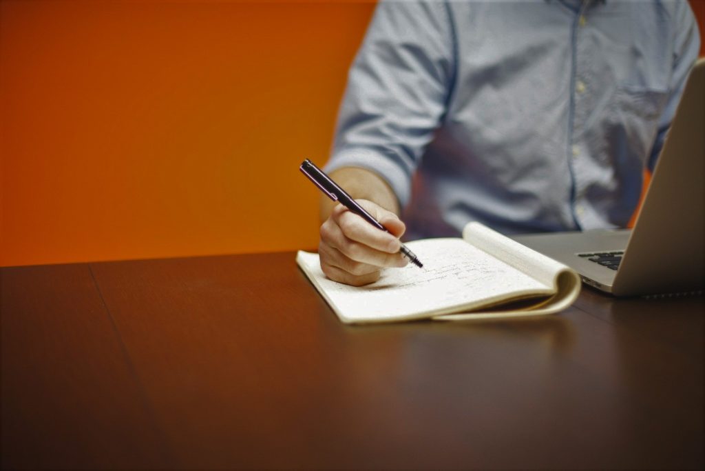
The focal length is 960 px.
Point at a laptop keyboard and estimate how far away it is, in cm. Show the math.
Pixel: (605, 258)
Edges: (577, 255), (621, 260)
Size in the image = √((621 - 577)² + (260 - 255)²) = 44 px
Actual size ≈ 4.4 cm
Depth = focal length · actual size / size in the image = 960 · 4.4 / 44 = 96.0 cm
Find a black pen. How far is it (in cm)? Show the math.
Pixel: (347, 201)
Edges: (301, 163), (423, 265)
Size in the image = √((423 - 301)² + (265 - 163)²) = 159 px
Actual size ≈ 14.6 cm
Depth = focal length · actual size / size in the image = 960 · 14.6 / 159 = 88.2 cm
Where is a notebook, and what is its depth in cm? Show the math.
Pixel: (454, 282)
Edges: (317, 290), (577, 275)
Size in the image = √((577 - 317)² + (290 - 275)²) = 260 px
Actual size ≈ 22.8 cm
Depth = focal length · actual size / size in the image = 960 · 22.8 / 260 = 84.2 cm
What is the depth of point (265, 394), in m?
0.66
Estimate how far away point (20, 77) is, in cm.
137.3
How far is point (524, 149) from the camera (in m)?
1.34
